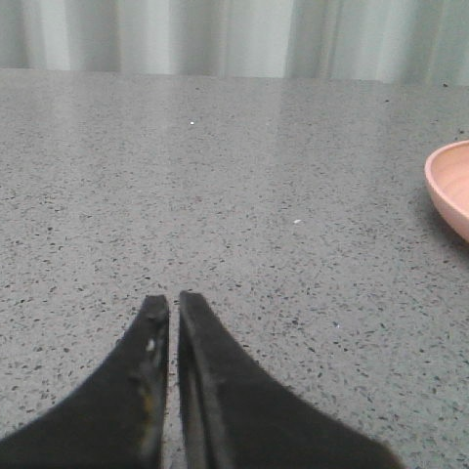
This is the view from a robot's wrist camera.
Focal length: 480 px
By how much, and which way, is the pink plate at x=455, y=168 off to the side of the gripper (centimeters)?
right by 20.0 centimeters
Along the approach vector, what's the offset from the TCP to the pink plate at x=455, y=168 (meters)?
0.227 meters
